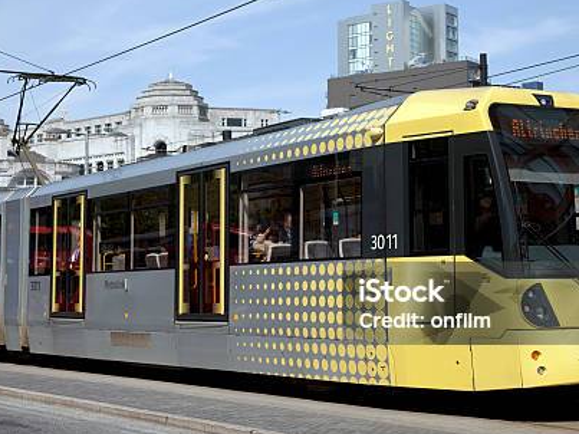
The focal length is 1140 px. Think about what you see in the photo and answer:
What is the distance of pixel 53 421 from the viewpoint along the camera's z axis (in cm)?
1301

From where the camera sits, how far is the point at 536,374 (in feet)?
40.5

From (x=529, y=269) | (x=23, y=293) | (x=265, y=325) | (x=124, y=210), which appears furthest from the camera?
(x=23, y=293)

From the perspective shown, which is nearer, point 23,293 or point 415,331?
point 415,331

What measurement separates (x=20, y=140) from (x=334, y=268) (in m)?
13.6

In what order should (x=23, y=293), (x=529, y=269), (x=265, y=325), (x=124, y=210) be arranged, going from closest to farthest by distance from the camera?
1. (x=529, y=269)
2. (x=265, y=325)
3. (x=124, y=210)
4. (x=23, y=293)

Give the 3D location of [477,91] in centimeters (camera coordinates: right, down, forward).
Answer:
(220, -147, 1333)

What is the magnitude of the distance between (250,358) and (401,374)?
3101mm

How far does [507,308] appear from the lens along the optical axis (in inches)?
494

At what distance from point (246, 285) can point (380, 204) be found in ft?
9.77

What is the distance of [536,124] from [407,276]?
7.59 feet

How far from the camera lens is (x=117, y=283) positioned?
762 inches

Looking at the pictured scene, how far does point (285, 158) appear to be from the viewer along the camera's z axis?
50.7 ft

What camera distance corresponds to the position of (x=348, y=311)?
1409 cm

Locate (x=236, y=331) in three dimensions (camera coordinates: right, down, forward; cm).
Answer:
(-76, 162, 1616)

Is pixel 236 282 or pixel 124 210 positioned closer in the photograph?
pixel 236 282

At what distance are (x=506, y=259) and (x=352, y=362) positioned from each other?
2522 millimetres

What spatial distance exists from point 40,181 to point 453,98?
1354 centimetres

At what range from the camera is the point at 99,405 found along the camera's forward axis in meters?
13.8

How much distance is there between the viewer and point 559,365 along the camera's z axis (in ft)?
40.8

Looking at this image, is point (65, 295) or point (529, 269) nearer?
point (529, 269)

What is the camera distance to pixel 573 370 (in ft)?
40.9

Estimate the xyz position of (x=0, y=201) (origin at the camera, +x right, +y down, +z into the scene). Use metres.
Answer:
(-6.23, -0.32, 24.39)
